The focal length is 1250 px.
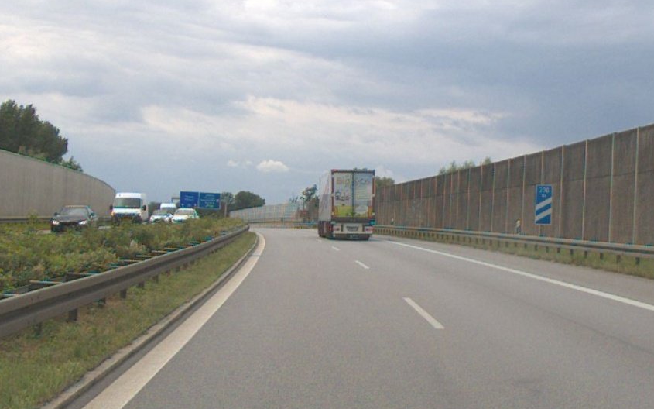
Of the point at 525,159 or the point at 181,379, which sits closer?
the point at 181,379

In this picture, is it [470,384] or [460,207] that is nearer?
[470,384]

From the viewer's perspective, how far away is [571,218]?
4932 centimetres

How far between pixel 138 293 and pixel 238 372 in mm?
8169

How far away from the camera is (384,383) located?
1127 cm

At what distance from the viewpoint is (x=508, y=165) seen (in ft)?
209

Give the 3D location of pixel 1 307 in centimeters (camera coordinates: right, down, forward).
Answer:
(-284, 86, 1094)

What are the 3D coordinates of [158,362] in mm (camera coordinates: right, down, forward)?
(-1718, 1532, 12761)

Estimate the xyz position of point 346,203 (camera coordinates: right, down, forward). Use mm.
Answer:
(1156, -81, 72933)

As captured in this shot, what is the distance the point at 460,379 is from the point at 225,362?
8.77ft

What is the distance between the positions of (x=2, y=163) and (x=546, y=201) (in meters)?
37.9

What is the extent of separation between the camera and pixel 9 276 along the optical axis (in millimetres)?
12354

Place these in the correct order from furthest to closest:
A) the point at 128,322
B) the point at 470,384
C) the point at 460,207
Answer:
the point at 460,207 > the point at 128,322 > the point at 470,384

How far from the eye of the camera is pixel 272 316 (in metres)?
18.6

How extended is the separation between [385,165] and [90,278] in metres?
58.4

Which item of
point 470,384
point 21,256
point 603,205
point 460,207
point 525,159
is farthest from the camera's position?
point 460,207

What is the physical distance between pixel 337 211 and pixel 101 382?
203ft

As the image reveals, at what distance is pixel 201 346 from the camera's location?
47.2ft

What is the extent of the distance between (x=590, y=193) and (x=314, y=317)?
99.1 ft

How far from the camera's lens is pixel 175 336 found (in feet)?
50.8

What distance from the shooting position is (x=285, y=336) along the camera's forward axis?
15545 millimetres

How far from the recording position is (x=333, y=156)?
72.8 meters
